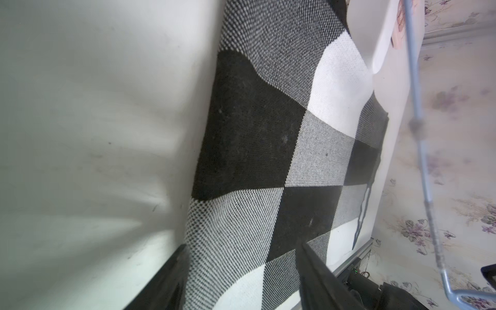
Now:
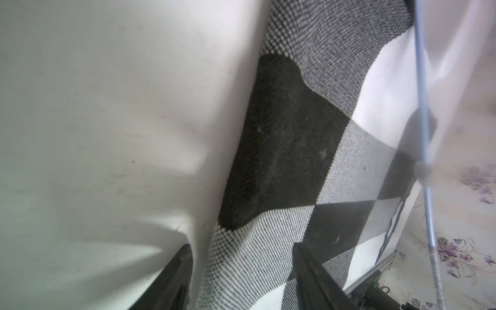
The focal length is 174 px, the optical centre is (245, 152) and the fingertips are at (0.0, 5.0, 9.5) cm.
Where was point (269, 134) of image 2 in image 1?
[229, 115]
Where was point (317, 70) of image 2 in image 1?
[269, 66]
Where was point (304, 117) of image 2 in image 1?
[262, 106]
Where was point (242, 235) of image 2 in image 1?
[214, 207]
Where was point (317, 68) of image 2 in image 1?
[269, 64]
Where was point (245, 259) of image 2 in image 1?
[220, 233]
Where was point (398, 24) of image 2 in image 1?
[333, 30]
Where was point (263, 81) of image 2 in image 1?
[220, 72]
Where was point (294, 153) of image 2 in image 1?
[256, 136]
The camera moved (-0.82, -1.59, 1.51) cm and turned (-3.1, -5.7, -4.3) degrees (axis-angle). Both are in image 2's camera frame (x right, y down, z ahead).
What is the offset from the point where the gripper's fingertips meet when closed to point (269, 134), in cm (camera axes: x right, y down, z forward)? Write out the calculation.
Match in image 1: (229, 115)
Lens distortion: small
With the camera's turn undone = (229, 115) rotated by (3.1, 5.7, 4.3) degrees = (249, 105)
Disparity in y = 105 - 134 = -29 px
Pixels from centre = 105 - 152 = -47 px
Depth = (focal length · move down - pixels from centre · move ahead) / disparity = (174 · (-1.59) - (-47) · 1.51) / (-29) = (-276.66 - (-70.97)) / (-29) = -205.69 / (-29) = 7.1 cm
Right of the camera = (x - centre x) · depth / focal length = (269 - 245) · 7.1 / 174 = 1.0 cm
Down from the camera = (y - centre y) · depth / focal length = (134 - 152) · 7.1 / 174 = -0.7 cm
Offset = (right, down, depth) - fingertips = (1.0, -0.7, 7.1) - (0.0, 5.0, 9.5) = (1.0, -5.7, -2.4) cm
If I closed now, would that point be between the fingertips? no
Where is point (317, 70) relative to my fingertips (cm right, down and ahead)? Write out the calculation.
Match in image 1: (269, 66)
Lens distortion: small
With the camera's turn undone = (269, 66) rotated by (3.1, 5.7, 4.3) degrees = (295, 55)
Disparity in x = 295 - 317 = -22 px
Pixels from centre = 295 - 245 = 50 px
Depth = (focal length · move right - pixels from centre · move ahead) / disparity = (174 · (-0.82) - 50 · 1.51) / (-22) = (-142.68 - 75.5) / (-22) = -218.18 / (-22) = 9.9 cm
Right of the camera ≈ 4.1 cm
Down from the camera ≈ -4.4 cm
Offset = (right, down, depth) - fingertips = (4.1, -4.4, 9.9) - (0.0, 5.0, 9.5) = (4.1, -9.4, 0.4) cm
If I closed now, would that point be between the fingertips? no
